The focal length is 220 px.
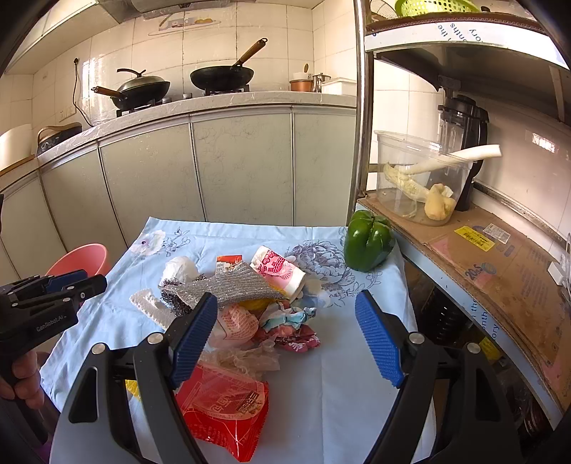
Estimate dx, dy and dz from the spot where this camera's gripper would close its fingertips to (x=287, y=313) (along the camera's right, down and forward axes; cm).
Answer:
(0.0, 4.5, 9.1)

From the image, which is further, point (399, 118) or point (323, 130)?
point (323, 130)

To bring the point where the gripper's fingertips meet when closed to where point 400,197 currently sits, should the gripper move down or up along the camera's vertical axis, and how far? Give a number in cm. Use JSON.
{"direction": "up", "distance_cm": 11.9}

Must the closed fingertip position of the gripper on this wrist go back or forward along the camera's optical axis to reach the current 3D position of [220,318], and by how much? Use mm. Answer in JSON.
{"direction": "forward", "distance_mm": 56}

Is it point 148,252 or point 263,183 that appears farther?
point 263,183

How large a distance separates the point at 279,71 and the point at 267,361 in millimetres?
1493

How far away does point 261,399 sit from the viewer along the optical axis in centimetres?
15.4

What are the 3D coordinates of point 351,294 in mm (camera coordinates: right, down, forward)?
(92, 84, 293)

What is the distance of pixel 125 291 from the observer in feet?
0.937

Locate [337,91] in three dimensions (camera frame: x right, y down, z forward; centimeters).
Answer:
(22.8, -63.7, 80.3)

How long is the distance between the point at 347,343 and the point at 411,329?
8.4 cm

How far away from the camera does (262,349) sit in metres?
0.190

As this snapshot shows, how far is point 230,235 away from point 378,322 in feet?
1.173

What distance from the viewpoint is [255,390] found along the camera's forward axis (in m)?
0.160

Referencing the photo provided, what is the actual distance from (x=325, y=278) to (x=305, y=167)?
27.53 inches

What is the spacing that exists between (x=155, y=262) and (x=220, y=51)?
51.20 inches

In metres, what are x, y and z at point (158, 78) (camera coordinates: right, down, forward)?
(-0.607, -0.747, 0.713)

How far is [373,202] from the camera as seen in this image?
1.476ft

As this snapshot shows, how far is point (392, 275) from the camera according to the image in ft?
1.007

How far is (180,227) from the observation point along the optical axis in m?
0.435

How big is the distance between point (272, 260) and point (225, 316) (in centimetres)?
13.3

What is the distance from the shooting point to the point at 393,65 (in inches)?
14.07

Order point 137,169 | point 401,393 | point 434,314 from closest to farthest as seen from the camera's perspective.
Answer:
point 401,393 → point 434,314 → point 137,169

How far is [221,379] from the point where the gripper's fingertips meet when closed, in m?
0.107

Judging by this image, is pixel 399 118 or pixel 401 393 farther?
pixel 399 118

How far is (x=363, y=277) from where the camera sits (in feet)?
1.049

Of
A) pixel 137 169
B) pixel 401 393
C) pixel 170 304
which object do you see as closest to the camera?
pixel 401 393
